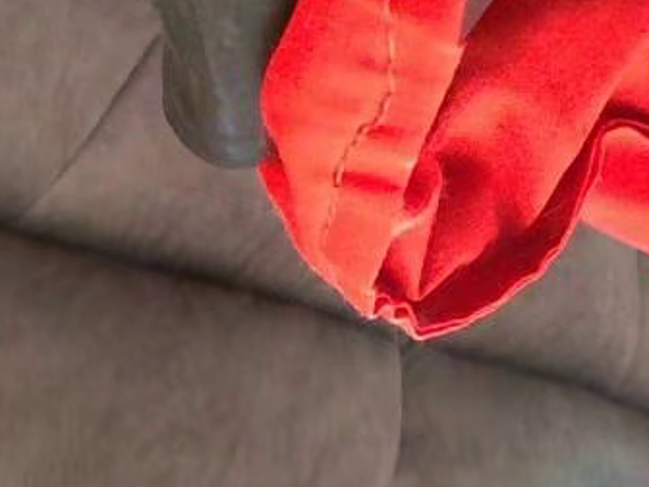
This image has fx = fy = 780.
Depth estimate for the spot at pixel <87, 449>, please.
48.8 centimeters from the camera.

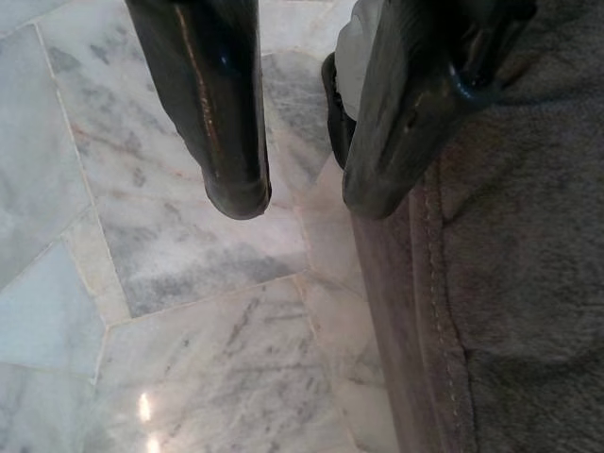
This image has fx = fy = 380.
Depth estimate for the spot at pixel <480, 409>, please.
11.1 centimeters from the camera.

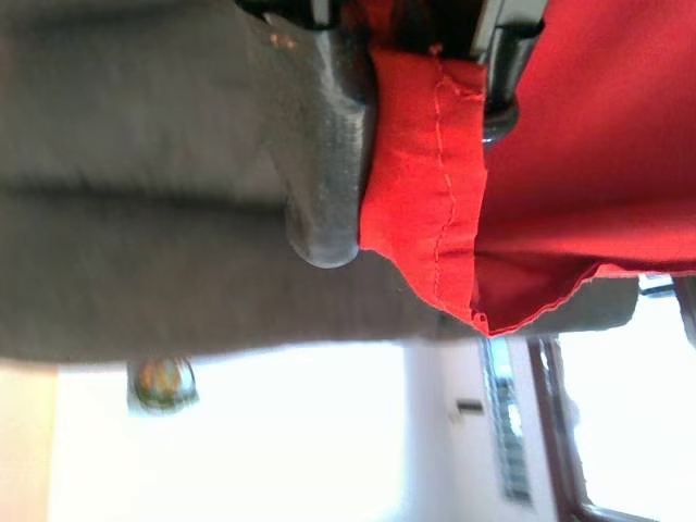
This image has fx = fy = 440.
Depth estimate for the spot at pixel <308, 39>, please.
8.6 centimeters from the camera.

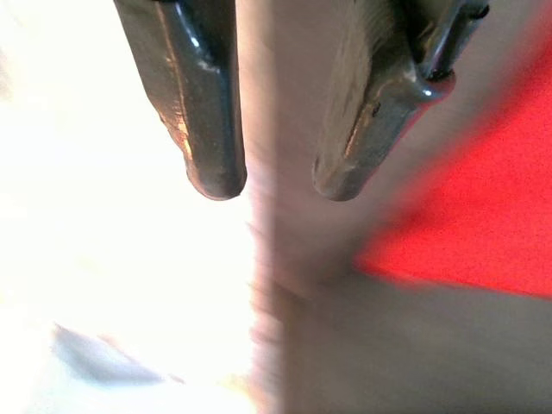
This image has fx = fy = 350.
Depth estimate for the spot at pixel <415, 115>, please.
6.2 centimeters from the camera.

